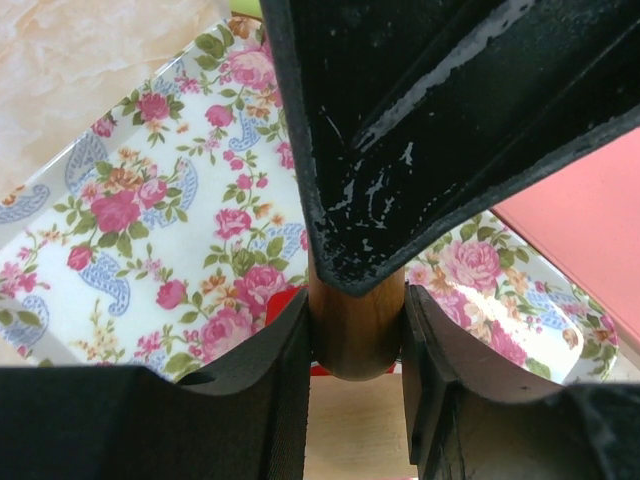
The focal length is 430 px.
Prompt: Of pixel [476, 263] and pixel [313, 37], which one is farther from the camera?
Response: pixel [476, 263]

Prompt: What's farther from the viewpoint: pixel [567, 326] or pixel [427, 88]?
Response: pixel [567, 326]

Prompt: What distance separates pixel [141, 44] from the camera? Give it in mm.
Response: approximately 279 mm

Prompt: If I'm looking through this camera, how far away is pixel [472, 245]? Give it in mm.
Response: approximately 245 mm

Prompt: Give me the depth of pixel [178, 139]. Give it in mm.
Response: approximately 262 mm

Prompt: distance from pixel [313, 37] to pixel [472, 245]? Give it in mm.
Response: approximately 206 mm

